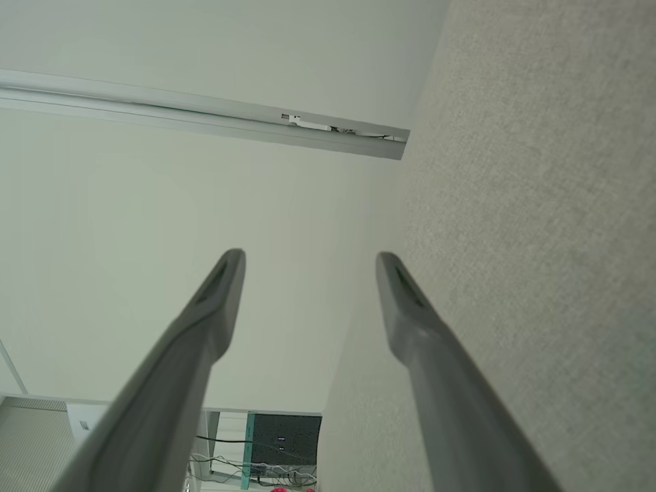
> Estimate how far from the lens the spot at (456,219) is.
~23.8 cm.
> Depth comparison between the spot at (252,265) and the spot at (588,330): which is farther?
The spot at (252,265).
> Camera-to-spot at (421,320) range?
~8.2 cm.
> How far is the spot at (626,18) from where the picture was taken?
~13.1 cm.
> How much distance separates the camera from the spot at (564,384)?
~14.5 cm.
> Please report the distance between the lens and the spot at (48,383).
~108.5 cm.
